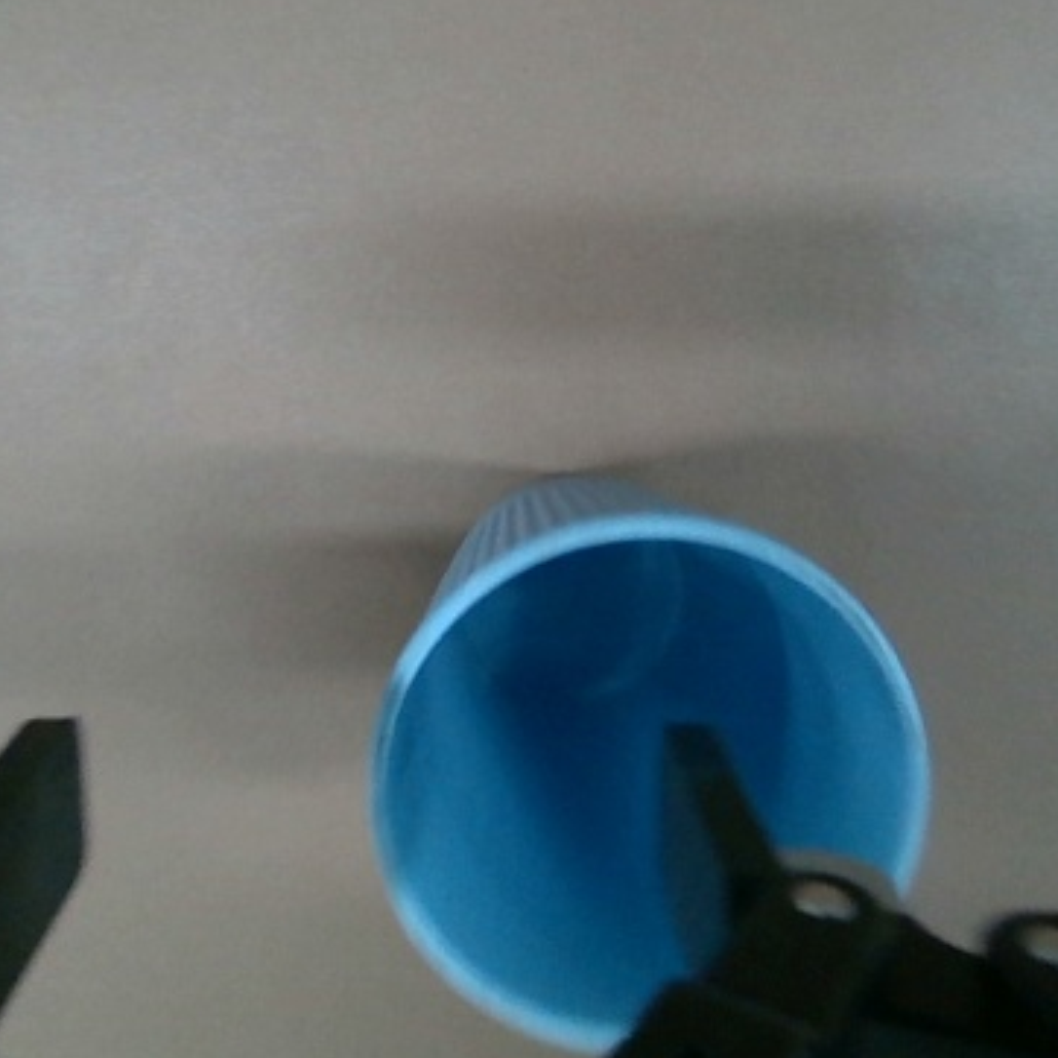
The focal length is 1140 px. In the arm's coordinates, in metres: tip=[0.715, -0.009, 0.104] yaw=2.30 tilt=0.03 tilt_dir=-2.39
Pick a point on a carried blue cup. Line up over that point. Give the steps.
Carried blue cup: pixel (600, 612)
Spot straight below the gripper: (367, 801)
Offset right in the image ≈ 0.047 m
Offset up in the image ≈ 0.001 m
Image right, in the arm's axes = (cos(yaw), sin(yaw)) = (cos(2.30), sin(2.30)) = (-0.666, 0.746)
Image up, in the arm's axes = (-sin(yaw), cos(yaw)) = (-0.746, -0.666)
Move = offset right × image right + offset up × image up = 0.047 × (-0.666, 0.746) + 0.001 × (-0.746, -0.666) = (-0.032, 0.034) m
Goal = tip + move = (0.715, -0.009) + (-0.032, 0.034) = (0.683, 0.025) m
Distance to move = √((-0.032)² + 0.034²) = 0.047 m
Lined up already (within 0.02 m)? 0.047 ≥ 0.02, so no
